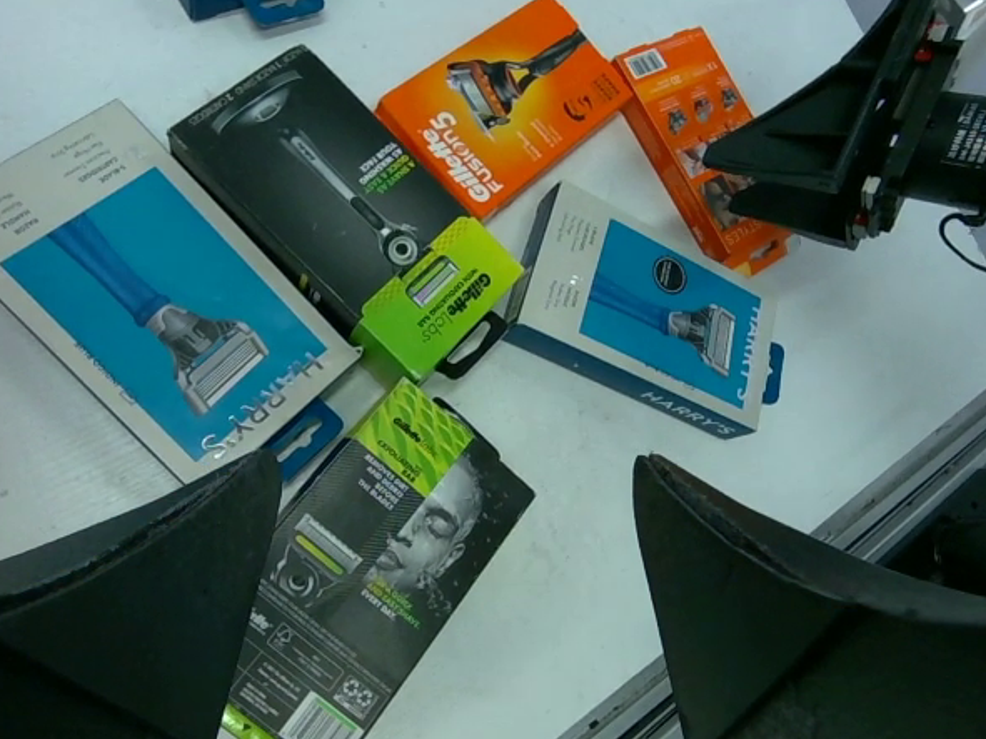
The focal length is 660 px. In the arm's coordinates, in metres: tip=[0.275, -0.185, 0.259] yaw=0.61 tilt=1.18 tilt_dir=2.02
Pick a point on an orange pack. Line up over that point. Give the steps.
Orange pack: at (489, 115)
Going straight down, the gripper lands at: (335, 517)
Offset right in the picture ≈ 0.087 m
Offset up in the picture ≈ 0.270 m
Picture right, in the arm's axes = (cos(yaw), sin(yaw)) = (cos(0.61), sin(0.61)) = (0.820, 0.573)
Picture up, in the arm's axes = (-sin(yaw), cos(yaw)) = (-0.573, 0.820)
Move = offset right × picture right + offset up × picture up = 0.087 × (0.820, 0.573) + 0.270 × (-0.573, 0.820) = (-0.083, 0.271) m
Target = tip + move = (0.275, -0.185) + (-0.083, 0.271) = (0.192, 0.086) m
Distance to move = √((-0.083)² + 0.271²) = 0.283 m
Lined up before moving (within 0.02 m)? 0.283 ≥ 0.02, so no
